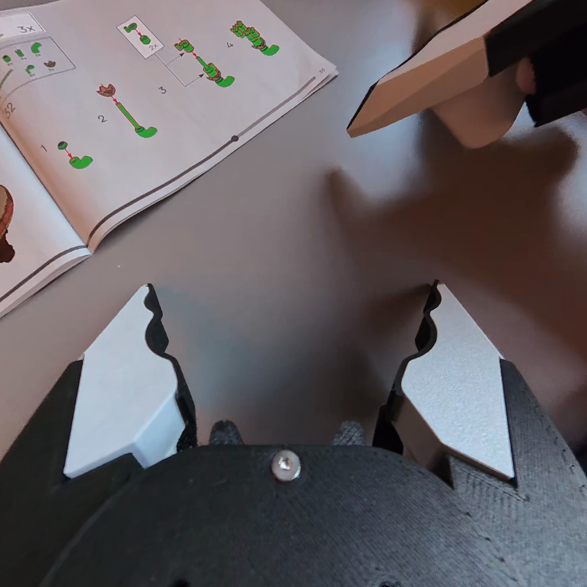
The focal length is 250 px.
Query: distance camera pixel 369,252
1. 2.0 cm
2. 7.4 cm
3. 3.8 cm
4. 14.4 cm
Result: 4
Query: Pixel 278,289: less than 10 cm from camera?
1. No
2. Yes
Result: 1
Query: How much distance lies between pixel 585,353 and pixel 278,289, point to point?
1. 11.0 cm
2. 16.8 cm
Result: 2
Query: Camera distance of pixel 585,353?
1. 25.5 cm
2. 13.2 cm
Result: 2
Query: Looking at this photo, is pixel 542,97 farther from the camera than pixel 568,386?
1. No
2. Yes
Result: 1
